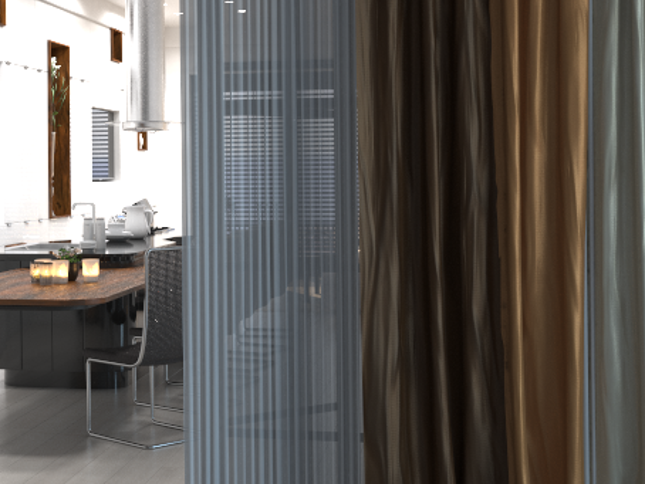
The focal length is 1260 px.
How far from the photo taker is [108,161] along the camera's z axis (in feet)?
47.7

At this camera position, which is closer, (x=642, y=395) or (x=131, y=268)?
(x=642, y=395)

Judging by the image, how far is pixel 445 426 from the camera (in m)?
3.54

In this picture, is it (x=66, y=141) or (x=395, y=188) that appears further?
(x=66, y=141)

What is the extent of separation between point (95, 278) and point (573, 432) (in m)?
3.91

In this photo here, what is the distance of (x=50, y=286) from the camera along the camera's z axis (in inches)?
263

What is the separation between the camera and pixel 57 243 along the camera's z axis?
354 inches

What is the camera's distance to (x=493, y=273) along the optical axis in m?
3.59

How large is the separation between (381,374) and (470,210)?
0.51m

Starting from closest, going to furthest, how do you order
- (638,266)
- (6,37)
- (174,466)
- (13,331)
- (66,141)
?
1. (638,266)
2. (174,466)
3. (13,331)
4. (6,37)
5. (66,141)

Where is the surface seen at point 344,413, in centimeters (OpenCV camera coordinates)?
(6, 49, 370)

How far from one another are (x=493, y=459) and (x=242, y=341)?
2.53 ft

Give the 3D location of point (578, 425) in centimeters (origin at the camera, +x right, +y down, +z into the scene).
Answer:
(68, 48, 352)

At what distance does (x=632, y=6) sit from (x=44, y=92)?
919cm

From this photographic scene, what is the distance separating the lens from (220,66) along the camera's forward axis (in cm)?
369

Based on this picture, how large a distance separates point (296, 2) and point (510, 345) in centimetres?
115

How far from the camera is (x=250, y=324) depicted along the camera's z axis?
3.71 meters

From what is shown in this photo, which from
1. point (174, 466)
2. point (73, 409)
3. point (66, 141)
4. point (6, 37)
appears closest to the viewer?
point (174, 466)

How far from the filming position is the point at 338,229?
3693 millimetres

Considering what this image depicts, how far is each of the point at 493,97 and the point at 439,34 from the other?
23 centimetres

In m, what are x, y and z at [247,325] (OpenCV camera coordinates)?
(-0.22, 0.25, 3.74)

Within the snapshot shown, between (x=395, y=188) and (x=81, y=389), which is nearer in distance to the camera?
(x=395, y=188)

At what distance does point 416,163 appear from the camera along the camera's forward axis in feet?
11.7
